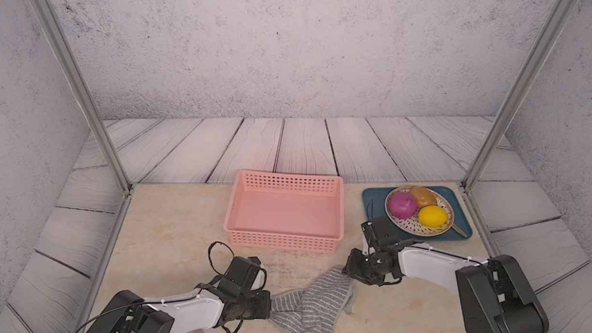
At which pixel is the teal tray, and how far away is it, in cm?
(374, 199), 117.6 cm
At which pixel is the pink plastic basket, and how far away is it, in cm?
(304, 204), 118.0 cm
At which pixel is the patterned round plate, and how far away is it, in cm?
(418, 229), 109.5 cm
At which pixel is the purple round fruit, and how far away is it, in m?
(401, 204), 1.089 m
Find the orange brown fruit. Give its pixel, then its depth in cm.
(423, 197), 111.5 cm
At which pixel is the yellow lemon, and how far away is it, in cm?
(430, 216), 109.3 cm
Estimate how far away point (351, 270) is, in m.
0.889
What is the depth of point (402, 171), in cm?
124.2
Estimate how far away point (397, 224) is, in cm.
108.7
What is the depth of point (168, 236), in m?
1.106
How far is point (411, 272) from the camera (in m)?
0.695
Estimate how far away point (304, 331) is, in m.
0.879
